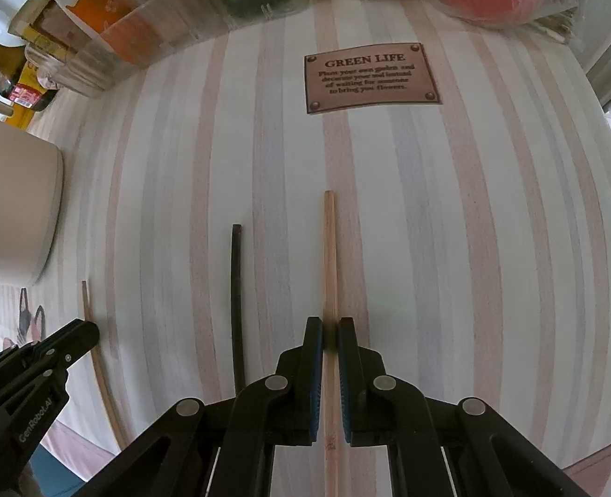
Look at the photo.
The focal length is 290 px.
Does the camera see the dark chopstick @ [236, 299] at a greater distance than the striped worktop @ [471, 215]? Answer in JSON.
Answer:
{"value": true}
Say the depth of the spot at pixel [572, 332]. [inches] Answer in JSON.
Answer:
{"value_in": 3.9}
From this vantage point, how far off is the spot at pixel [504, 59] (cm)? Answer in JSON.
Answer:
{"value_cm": 12.2}
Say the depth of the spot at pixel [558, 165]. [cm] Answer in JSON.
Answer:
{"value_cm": 11.0}
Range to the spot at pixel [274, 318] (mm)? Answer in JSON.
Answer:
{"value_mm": 137}
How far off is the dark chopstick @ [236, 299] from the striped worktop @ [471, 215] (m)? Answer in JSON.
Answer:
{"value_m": 0.123}
